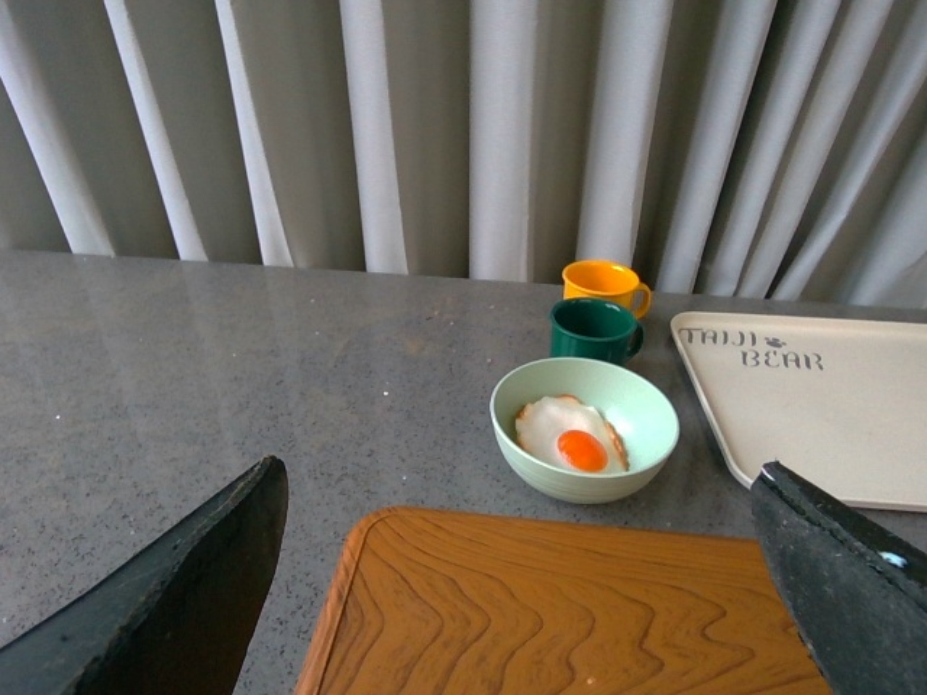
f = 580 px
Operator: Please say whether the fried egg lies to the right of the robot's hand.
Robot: Yes.
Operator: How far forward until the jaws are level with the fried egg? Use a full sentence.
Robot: Along where the gripper points, the separation between its tips and the fried egg is 26.0 cm.
